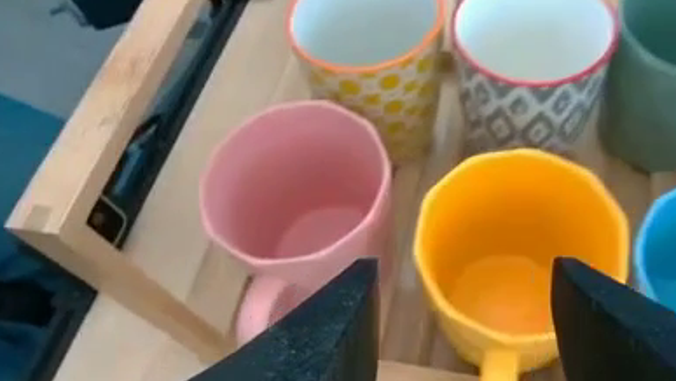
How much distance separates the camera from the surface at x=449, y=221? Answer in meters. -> 0.274 m
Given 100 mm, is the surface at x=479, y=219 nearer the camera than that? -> nope
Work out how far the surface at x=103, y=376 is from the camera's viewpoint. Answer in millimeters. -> 333 mm
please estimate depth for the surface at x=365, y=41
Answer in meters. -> 0.317 m
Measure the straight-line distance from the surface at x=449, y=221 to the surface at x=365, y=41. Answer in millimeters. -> 114 mm
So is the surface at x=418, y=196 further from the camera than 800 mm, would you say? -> nope
